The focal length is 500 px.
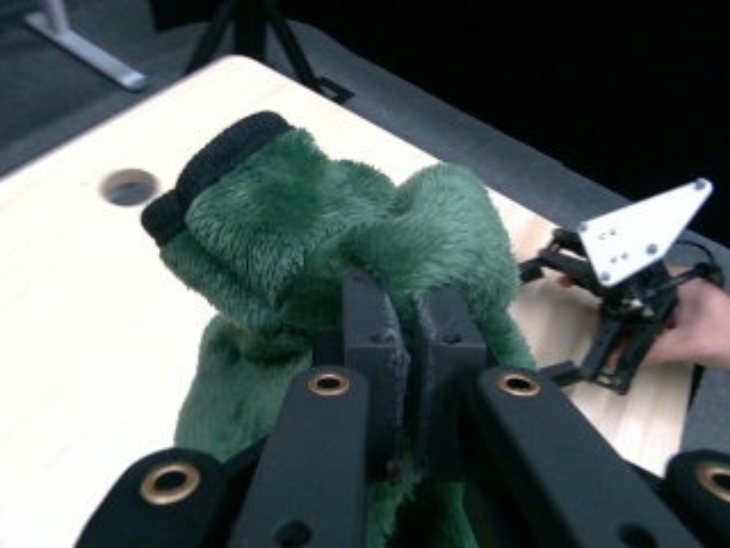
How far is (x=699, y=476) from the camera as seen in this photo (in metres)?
0.06

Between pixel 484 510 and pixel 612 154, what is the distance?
53.33 inches

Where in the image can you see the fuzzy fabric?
[322, 229]

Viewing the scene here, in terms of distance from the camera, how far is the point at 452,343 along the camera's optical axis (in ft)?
0.27

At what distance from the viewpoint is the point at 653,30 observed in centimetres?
103.1

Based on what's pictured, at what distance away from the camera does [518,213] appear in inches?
20.93

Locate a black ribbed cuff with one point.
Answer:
(213, 172)

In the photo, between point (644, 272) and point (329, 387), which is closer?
point (329, 387)

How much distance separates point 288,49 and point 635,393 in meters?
1.48

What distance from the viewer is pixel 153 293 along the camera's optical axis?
39.2 centimetres

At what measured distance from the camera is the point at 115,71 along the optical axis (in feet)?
5.07

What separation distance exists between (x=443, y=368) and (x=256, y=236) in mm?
64

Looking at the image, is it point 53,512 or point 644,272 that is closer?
point 53,512

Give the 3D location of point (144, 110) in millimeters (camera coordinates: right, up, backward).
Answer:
(-233, 172, -514)

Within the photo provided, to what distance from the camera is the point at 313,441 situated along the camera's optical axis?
0.06 m

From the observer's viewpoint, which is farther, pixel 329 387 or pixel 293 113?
pixel 293 113

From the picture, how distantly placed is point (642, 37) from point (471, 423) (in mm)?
1237

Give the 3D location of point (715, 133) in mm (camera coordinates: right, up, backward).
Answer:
(760, 305, -1092)

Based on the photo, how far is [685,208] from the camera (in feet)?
1.06
